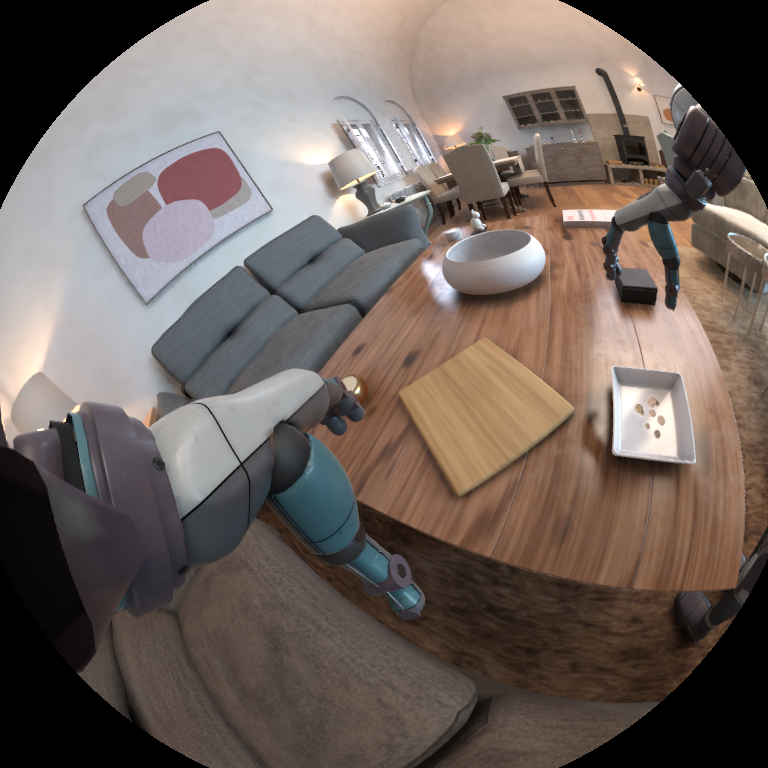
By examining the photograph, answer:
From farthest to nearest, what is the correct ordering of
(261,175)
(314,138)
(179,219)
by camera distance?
1. (314,138)
2. (261,175)
3. (179,219)

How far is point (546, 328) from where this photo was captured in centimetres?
56.3

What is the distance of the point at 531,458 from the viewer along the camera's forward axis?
386 millimetres

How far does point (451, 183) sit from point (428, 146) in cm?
176.7

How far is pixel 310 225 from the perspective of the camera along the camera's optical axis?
72.62 inches

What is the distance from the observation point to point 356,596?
0.672 m

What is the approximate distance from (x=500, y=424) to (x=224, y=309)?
65.38 inches

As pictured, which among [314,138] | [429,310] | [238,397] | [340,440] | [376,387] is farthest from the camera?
[314,138]

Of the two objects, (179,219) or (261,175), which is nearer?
(179,219)

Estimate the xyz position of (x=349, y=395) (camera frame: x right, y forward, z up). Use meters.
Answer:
(-0.031, 0.228, -0.010)

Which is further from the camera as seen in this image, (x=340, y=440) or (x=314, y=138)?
(x=314, y=138)

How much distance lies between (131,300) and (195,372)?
78.6 cm

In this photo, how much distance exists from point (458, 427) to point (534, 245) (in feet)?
2.135

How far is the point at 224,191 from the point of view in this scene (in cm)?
135.8

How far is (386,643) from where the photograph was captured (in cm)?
28.9

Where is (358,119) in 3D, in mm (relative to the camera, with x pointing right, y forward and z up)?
(-367, 2219, 3806)

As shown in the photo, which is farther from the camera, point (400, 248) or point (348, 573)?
point (400, 248)

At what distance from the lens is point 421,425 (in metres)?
0.537

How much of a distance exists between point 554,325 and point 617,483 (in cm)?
43.3

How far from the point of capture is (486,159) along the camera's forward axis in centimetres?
172.8

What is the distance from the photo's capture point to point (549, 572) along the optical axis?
24.4 centimetres

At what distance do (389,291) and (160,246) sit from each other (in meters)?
1.694

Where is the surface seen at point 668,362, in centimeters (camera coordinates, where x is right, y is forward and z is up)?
(63.4, 30.6, 4.8)
